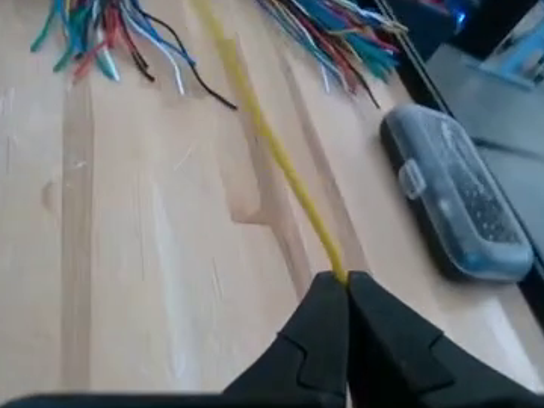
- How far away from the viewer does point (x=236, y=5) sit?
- 0.432 m
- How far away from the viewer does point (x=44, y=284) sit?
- 0.210 m
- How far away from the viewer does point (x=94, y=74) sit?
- 0.301 m
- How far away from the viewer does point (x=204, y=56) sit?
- 0.365 m
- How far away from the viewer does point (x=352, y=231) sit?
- 0.319 m
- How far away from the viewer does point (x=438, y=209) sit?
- 0.338 m
